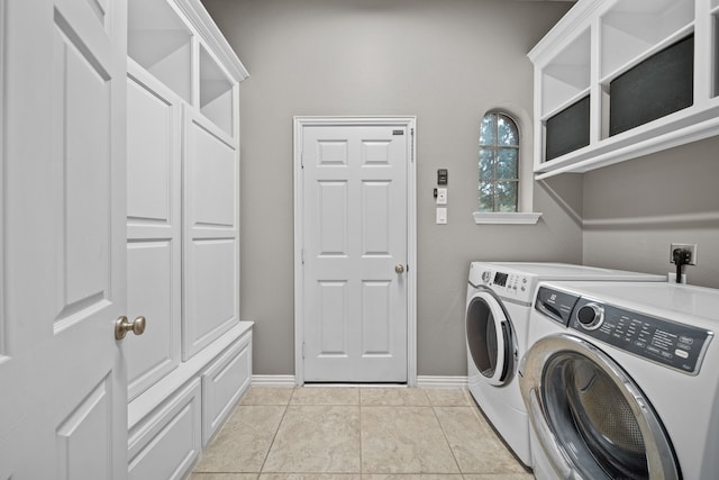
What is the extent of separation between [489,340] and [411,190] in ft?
3.62

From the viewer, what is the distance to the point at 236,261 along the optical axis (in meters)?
2.25

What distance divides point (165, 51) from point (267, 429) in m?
2.16

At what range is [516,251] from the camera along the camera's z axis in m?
2.36

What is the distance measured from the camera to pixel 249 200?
2.35 metres

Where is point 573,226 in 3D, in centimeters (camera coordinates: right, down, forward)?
(158, -10, 237)

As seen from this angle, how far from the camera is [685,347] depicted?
797mm

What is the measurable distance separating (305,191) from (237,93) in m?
0.85

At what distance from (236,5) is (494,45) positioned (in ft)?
6.23

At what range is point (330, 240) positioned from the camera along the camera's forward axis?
2.34 meters

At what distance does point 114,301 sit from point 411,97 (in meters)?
2.19

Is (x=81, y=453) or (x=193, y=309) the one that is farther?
(x=193, y=309)

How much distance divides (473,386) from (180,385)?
173 cm

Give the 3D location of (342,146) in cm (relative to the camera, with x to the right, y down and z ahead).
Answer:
(-13, -67, 232)

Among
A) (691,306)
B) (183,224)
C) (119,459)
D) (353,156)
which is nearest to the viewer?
(119,459)

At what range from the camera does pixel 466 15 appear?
2.33m

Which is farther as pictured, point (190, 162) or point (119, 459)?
point (190, 162)

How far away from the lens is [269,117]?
2340 mm

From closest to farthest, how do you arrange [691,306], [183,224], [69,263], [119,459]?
[69,263] < [119,459] < [691,306] < [183,224]

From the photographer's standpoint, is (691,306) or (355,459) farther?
(355,459)

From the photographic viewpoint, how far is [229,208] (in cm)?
215

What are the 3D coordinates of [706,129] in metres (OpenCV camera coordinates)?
(1.40, -0.44, 1.30)

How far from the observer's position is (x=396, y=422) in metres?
1.93
